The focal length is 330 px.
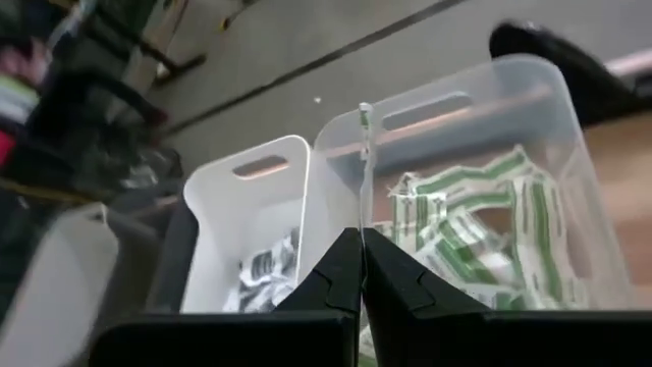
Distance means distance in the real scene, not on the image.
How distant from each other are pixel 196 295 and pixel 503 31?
305mm

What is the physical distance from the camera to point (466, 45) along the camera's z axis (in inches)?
53.26

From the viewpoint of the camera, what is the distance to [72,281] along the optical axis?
0.425 meters

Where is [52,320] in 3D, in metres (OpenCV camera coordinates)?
(-0.343, 0.169, 0.399)

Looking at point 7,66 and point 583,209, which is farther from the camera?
point 7,66

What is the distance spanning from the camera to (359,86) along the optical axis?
5.254ft

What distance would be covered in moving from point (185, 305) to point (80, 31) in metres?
2.584

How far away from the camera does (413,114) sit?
0.681 feet

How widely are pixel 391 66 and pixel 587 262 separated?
148.3cm

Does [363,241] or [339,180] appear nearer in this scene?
[363,241]

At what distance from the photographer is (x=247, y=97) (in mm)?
2139

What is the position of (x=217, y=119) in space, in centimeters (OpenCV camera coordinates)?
(-77.4, -42.5, 222.3)

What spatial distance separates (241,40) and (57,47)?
1163 mm

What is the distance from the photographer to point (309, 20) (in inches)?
83.87

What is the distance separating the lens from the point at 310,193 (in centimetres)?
20.6

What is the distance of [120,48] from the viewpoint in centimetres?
375.0

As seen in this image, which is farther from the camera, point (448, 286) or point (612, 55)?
point (612, 55)
